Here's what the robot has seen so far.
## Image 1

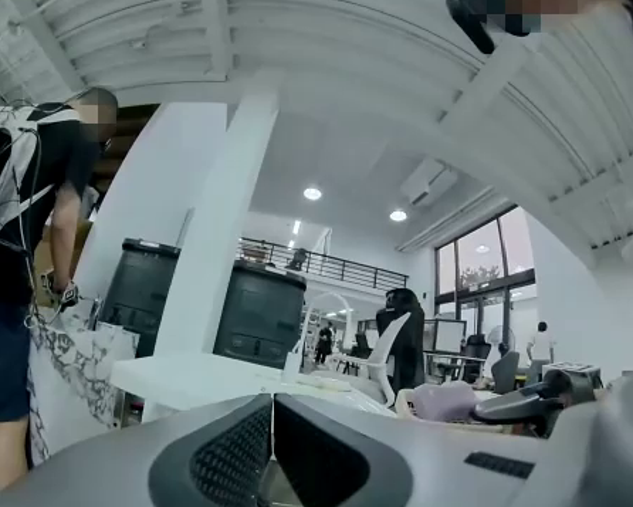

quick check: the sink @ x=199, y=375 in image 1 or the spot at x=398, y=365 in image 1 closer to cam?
the sink @ x=199, y=375 in image 1
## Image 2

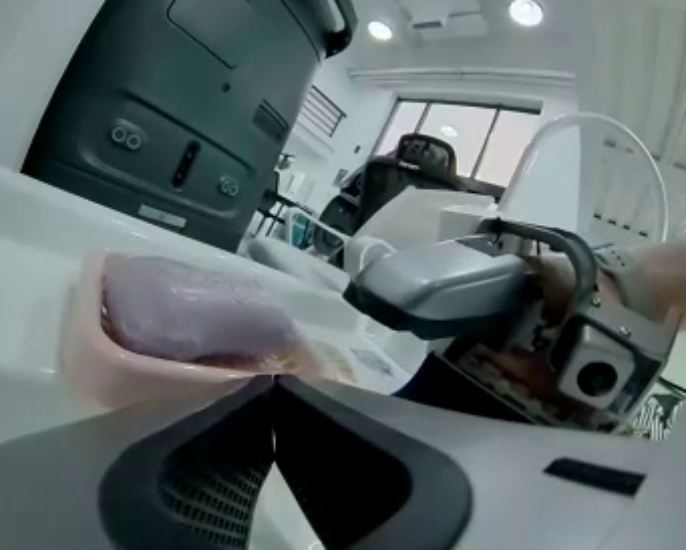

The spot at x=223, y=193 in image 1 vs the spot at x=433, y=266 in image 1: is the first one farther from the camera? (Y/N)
N
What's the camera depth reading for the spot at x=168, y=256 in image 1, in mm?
about 1166 mm
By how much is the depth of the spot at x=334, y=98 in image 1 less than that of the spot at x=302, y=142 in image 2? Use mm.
4758 mm
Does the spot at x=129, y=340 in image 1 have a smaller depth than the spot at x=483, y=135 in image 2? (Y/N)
Y
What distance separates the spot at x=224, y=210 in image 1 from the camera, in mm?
about 1003 mm
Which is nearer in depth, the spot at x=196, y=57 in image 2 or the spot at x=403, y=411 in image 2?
the spot at x=403, y=411 in image 2
